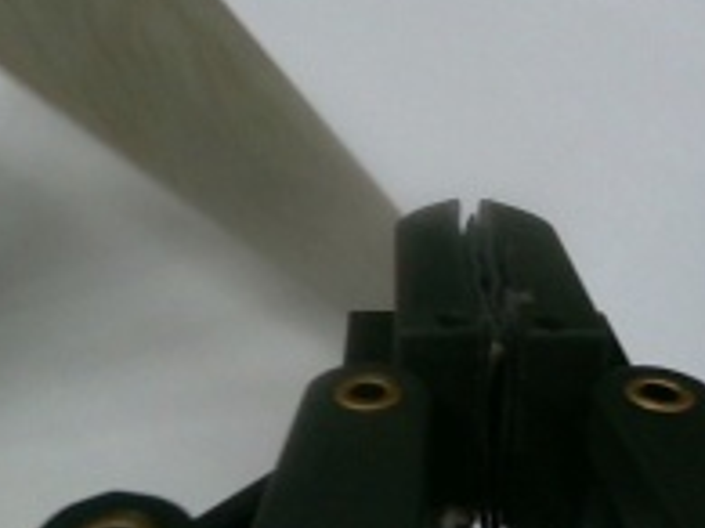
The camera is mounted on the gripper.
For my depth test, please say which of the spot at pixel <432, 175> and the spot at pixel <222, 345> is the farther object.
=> The spot at pixel <432, 175>.
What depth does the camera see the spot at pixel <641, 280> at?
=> Approx. 228 mm.
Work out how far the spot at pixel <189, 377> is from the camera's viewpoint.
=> Approx. 224 mm.
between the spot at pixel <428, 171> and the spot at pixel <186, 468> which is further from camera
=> The spot at pixel <428, 171>.
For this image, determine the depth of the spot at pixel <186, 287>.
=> Approx. 245 mm.
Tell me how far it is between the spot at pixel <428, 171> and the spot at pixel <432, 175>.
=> Approx. 2 mm.
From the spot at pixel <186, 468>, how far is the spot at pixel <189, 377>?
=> Approx. 27 mm.
